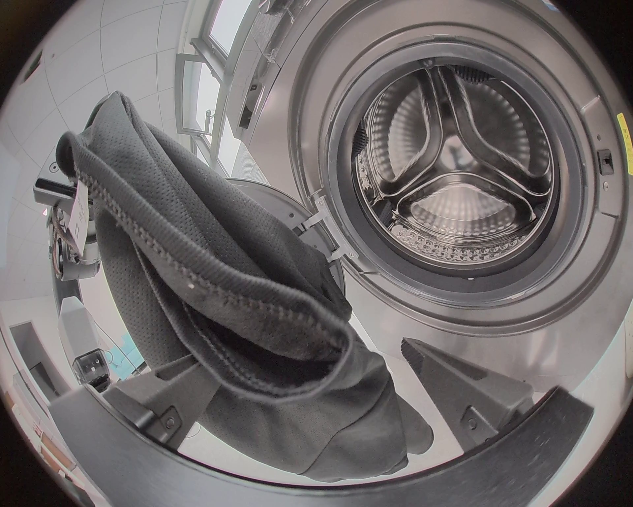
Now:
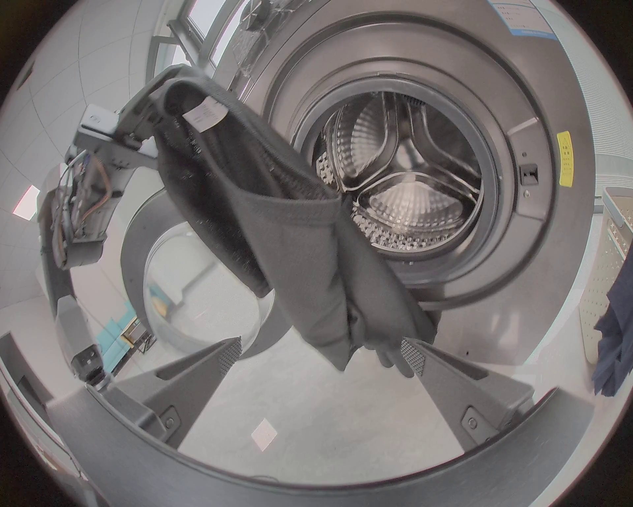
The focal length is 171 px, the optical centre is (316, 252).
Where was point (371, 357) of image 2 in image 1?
[410, 388]
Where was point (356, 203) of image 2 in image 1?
[396, 211]
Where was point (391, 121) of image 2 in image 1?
[432, 115]
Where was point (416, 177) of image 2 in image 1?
[464, 178]
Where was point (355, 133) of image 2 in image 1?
[392, 132]
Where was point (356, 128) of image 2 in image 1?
[393, 125]
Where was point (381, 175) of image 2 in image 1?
[424, 178]
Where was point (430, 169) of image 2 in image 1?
[478, 169]
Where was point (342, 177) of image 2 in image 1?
[379, 183]
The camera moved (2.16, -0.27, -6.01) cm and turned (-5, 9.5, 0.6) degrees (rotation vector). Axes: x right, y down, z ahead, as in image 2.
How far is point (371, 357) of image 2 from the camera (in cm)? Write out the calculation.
Match in image 1: (410, 388)
Lens distortion: too large to triangulate
Depth by eye ≈ 48.0 cm
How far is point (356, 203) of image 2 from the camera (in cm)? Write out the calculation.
Match in image 1: (396, 211)
Lens distortion: small
Without the rotation = (396, 211) rotated by (5, -9.5, -0.6) degrees = (365, 197)
Shift in x = 365 − 356 = 9 px, too small to triangulate
Depth by eye ≈ 58.8 cm
